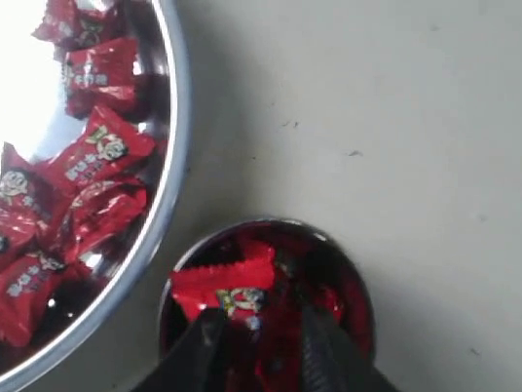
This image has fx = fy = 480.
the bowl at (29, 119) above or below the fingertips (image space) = Above.
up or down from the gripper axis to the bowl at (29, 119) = Up.
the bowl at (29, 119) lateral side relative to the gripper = Left.
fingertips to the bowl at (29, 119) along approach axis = 11.2 cm.
